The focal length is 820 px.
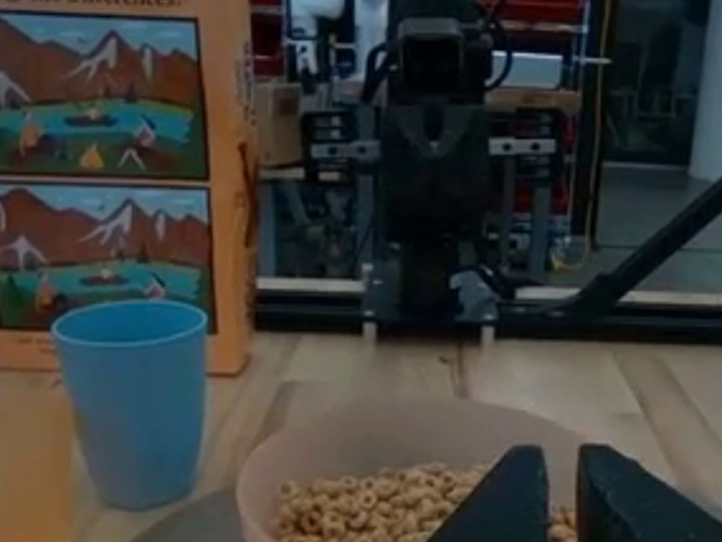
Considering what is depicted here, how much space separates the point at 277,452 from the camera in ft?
1.330

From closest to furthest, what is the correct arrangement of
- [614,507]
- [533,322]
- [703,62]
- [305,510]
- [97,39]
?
[614,507]
[305,510]
[97,39]
[533,322]
[703,62]

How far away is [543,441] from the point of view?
1.351ft

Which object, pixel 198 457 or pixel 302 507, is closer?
pixel 302 507

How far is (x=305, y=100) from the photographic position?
2.954 metres

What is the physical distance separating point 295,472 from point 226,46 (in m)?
0.329

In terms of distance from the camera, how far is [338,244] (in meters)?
3.422

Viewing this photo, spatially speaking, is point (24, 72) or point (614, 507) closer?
point (614, 507)

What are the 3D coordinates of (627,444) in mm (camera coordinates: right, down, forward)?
(182, 119, 537)

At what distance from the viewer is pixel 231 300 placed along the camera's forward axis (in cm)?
65.2

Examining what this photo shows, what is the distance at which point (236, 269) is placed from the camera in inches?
25.50

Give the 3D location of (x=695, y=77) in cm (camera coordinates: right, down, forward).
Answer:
(212.6, -124.1, 506.6)

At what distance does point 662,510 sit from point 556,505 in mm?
326

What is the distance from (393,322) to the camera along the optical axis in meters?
0.756

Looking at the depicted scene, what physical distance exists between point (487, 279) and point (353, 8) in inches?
87.71

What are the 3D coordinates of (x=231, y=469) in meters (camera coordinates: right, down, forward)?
(-0.078, 0.123, 0.515)

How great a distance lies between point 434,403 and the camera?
1.466 ft

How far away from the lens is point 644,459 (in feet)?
1.689

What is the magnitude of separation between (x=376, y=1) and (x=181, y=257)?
2297 mm

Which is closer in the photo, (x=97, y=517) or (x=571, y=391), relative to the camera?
(x=97, y=517)

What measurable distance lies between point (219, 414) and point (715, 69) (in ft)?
16.976

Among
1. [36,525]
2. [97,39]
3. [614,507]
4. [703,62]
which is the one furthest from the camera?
[703,62]

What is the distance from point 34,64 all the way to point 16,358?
0.218 metres
